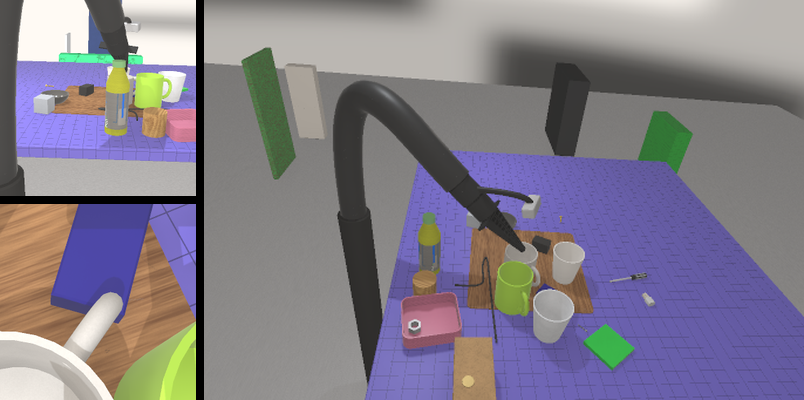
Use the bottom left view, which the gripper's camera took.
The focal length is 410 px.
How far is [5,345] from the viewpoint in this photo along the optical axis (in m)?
0.14

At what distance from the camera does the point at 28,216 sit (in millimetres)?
236

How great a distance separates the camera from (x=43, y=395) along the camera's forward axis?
8.09 inches

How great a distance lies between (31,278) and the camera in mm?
226

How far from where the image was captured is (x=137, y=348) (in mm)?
222

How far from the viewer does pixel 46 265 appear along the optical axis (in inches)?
9.03

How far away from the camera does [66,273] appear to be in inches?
8.16
